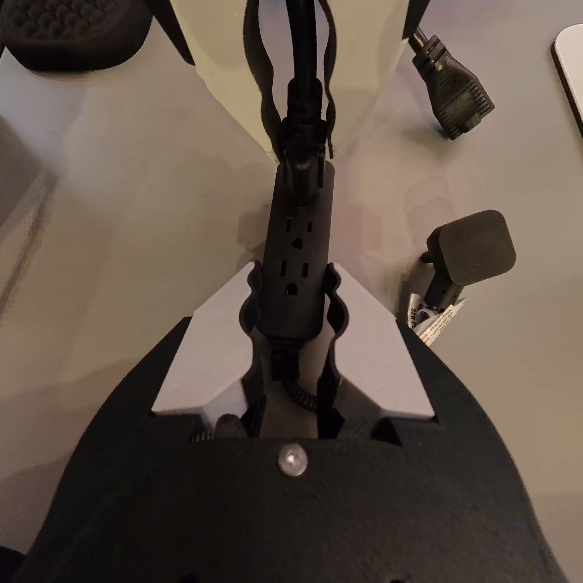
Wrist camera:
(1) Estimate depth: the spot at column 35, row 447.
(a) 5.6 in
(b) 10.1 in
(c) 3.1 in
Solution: (a)
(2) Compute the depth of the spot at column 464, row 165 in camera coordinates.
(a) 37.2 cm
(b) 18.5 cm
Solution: (b)
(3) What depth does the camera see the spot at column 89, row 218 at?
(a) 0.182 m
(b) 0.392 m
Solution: (a)
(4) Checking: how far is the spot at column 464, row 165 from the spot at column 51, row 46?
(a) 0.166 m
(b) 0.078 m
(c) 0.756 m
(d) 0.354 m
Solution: (d)
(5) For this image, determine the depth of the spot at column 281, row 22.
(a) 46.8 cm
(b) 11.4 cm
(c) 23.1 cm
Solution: (c)
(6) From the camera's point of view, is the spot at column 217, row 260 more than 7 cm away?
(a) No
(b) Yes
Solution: (b)
